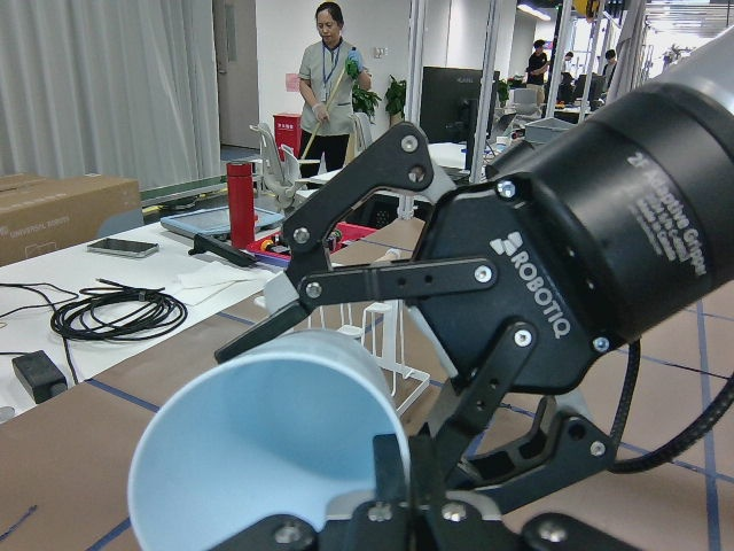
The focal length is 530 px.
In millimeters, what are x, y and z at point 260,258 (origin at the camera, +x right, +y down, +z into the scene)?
(-263, -46, 1285)

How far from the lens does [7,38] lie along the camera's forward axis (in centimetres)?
307.1

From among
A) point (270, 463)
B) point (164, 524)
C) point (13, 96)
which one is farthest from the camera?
point (13, 96)

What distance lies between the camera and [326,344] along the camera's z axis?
0.18 m

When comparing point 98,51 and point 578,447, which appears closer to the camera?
point 578,447

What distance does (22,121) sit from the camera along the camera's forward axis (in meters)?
3.25

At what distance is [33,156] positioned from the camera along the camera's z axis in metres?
3.35

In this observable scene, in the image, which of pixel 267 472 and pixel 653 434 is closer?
pixel 267 472

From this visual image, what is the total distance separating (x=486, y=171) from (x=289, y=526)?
13.8 centimetres

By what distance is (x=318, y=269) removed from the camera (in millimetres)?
185

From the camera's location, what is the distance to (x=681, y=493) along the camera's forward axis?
552 millimetres

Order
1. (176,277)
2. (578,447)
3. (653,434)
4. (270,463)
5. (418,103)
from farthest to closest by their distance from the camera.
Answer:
(418,103)
(176,277)
(653,434)
(270,463)
(578,447)

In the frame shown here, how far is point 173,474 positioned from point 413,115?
4.049 feet

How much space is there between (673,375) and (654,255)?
71.9 centimetres

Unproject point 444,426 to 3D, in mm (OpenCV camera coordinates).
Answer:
(26, 51, 184)

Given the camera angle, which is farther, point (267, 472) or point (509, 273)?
point (267, 472)

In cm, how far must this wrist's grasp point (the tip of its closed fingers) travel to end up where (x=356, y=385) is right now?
5.8

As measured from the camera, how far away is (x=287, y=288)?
0.18 meters

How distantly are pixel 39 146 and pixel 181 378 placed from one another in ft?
11.10

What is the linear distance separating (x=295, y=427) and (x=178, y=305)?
913 millimetres

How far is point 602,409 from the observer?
2.244ft

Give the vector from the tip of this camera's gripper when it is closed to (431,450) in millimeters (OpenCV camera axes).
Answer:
(4, -10, -15)

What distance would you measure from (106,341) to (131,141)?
11.302ft

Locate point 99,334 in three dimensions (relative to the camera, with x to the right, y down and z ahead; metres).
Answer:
(-0.476, 0.100, 0.936)

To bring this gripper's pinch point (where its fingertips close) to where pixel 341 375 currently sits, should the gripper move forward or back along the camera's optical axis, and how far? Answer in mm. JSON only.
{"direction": "forward", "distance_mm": 55}

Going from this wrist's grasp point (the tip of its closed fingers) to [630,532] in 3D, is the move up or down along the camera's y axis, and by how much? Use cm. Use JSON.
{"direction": "down", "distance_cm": 18.4}

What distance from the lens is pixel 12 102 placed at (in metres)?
3.18
